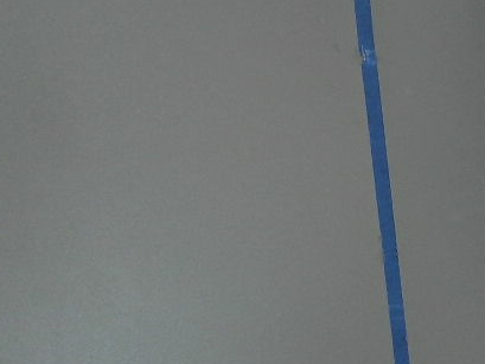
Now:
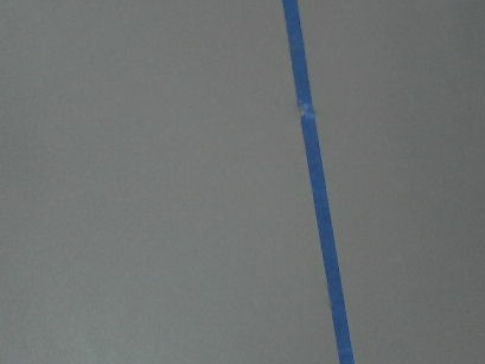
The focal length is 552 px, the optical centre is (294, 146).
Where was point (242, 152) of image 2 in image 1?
[298, 98]
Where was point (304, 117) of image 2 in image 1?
[365, 64]
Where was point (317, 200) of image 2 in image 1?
[374, 152]
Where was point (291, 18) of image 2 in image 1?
out of view
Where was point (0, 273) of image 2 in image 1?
[46, 214]
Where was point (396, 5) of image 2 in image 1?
out of view
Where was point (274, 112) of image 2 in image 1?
[333, 57]
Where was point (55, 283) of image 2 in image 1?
[102, 227]
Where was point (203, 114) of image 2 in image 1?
[258, 57]
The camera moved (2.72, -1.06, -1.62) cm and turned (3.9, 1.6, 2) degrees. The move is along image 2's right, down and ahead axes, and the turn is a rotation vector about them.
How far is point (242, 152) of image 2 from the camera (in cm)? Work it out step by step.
Match in image 1: (298, 98)
Lens distortion: small
Without the rotation = (298, 98) rotated by (-3.9, -1.6, -2) degrees = (282, 136)
Parallax in x = 282 - 242 = 40 px
Pixels from centre = 282 - 294 = -12 px
Depth = (focal length * move right - pixels from centre * move ahead) / parallax = (552 * 2.72 - (-12) * (-1.62)) / 40 = (1501.44 - 19.44) / 40 = 1482 / 40 = 37.0 cm
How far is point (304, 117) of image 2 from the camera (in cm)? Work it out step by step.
Match in image 1: (365, 64)
Lens distortion: small
Without the rotation = (365, 64) rotated by (-3.9, -1.6, -2) degrees = (347, 100)
Parallax in x = 347 - 304 = 43 px
Pixels from centre = 347 - 294 = 53 px
Depth = (focal length * move right - pixels from centre * move ahead) / parallax = (552 * 2.72 - 53 * (-1.62)) / 43 = (1501.44 - (-85.86)) / 43 = 1587.3 / 43 = 36.9 cm
